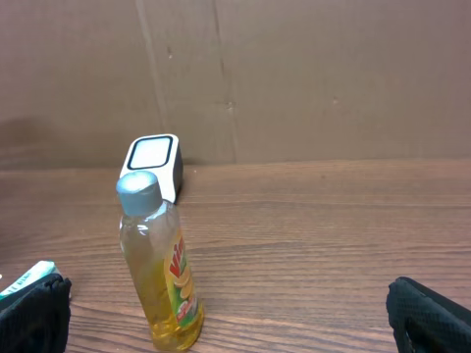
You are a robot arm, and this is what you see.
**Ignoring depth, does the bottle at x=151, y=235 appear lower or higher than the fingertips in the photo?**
Higher

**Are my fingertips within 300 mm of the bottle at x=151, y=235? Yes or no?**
Yes

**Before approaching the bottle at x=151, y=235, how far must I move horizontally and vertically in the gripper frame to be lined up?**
Left by 65 mm; down by 71 mm

